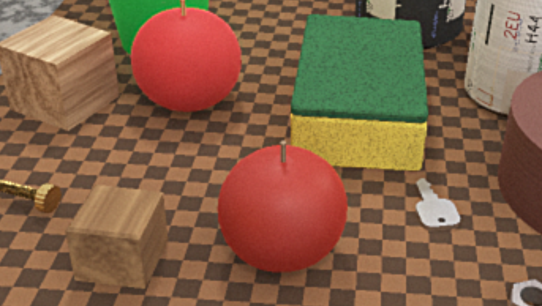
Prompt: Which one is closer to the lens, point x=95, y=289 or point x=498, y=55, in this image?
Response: point x=95, y=289

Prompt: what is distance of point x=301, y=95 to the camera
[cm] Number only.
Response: 42.7

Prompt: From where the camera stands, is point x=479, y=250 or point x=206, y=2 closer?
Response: point x=479, y=250

